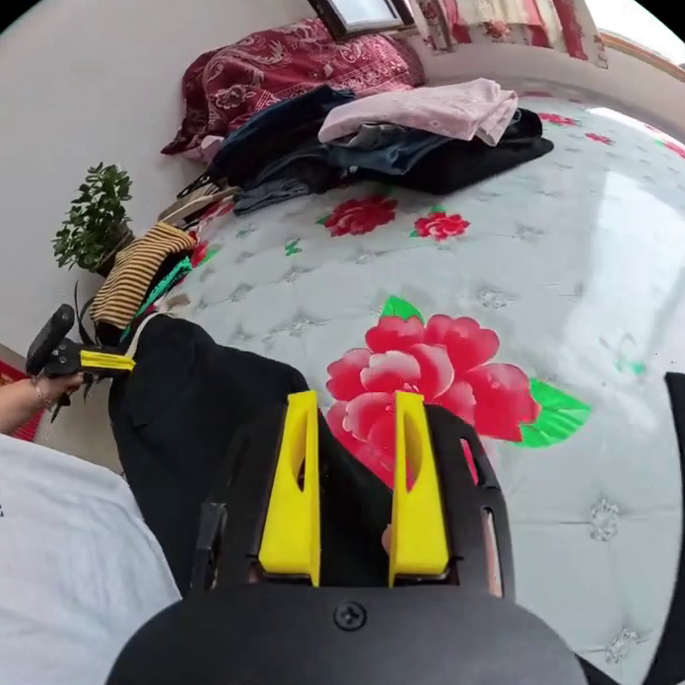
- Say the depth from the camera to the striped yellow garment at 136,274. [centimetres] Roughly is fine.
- 65 cm
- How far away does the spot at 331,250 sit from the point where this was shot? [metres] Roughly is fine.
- 0.48 m
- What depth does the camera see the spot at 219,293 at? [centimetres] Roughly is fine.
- 57 cm
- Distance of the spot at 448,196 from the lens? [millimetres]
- 462 mm
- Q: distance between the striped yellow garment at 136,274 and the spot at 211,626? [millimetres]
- 861 mm
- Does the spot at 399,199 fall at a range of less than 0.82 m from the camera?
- Yes
